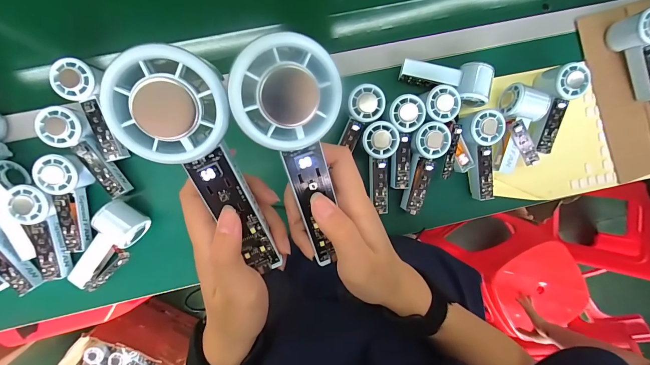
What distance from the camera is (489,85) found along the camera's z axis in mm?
483

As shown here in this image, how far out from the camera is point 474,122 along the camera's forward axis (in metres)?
0.48

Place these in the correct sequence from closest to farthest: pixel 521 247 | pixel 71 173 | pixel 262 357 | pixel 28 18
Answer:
pixel 262 357, pixel 71 173, pixel 28 18, pixel 521 247

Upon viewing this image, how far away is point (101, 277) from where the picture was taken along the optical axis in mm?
482

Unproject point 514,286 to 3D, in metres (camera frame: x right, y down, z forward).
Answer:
(0.554, 0.306, 0.872)

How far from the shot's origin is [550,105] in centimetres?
49.0

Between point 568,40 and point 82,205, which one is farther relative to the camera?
point 568,40

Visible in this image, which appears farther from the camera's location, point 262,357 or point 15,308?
point 15,308

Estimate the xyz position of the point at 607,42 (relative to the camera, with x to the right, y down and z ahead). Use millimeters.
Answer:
(508, -253, 536)

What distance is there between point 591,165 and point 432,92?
35.1 centimetres

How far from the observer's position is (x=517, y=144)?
1.668 feet

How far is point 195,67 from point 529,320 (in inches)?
38.36

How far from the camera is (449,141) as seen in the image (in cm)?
47.7

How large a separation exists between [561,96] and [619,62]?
0.18 metres

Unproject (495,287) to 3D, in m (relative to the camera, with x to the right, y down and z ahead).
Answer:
(0.503, 0.311, 0.877)

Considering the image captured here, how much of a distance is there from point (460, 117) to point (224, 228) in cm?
48.9

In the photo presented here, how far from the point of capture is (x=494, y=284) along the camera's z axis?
0.88m

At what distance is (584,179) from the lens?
554mm

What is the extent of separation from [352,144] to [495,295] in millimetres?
729

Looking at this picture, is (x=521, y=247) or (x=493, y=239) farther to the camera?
(x=493, y=239)

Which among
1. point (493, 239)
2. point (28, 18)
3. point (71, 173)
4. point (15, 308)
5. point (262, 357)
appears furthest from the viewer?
point (493, 239)

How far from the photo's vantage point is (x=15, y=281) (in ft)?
1.49

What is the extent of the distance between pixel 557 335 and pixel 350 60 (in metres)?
0.78
